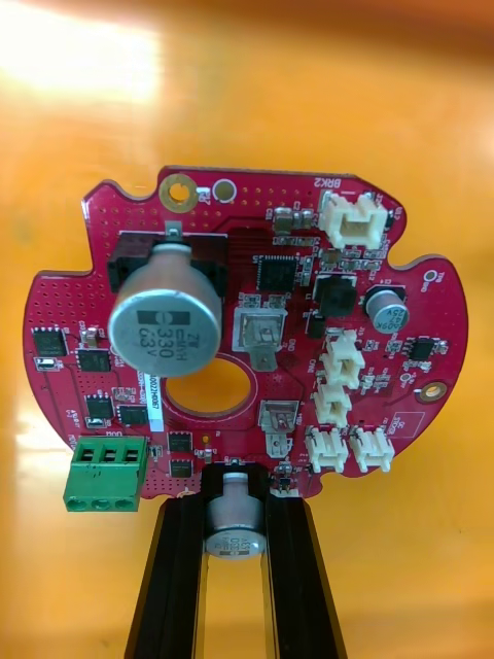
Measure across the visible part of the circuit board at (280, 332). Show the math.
True span: about 12.6 cm
Endpoints: (24, 332), (466, 332)
Apparent span = 466 - 24 = 442 px
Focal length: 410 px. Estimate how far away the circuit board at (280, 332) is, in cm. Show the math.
Depth = focal length * true span / apparent span = 410 * 12.6 / 442 = 11.7 cm
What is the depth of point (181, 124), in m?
0.10
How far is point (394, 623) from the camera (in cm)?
19.0
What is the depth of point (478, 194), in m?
0.12
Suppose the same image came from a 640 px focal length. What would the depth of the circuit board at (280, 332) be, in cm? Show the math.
Depth = focal length * true span / apparent span = 640 * 12.6 / 442 = 18.2 cm
